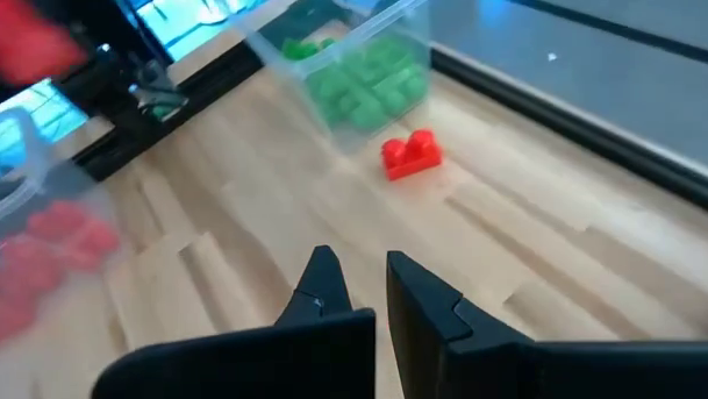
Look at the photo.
Need depth of point (41, 257) from the camera. Give it in millimeters.
Close to 416 mm.
closer one? point (436, 9) / point (665, 98)
It's point (665, 98).
Say the depth of point (498, 261). Give it in millimeters.
Roughly 348 mm from the viewpoint.
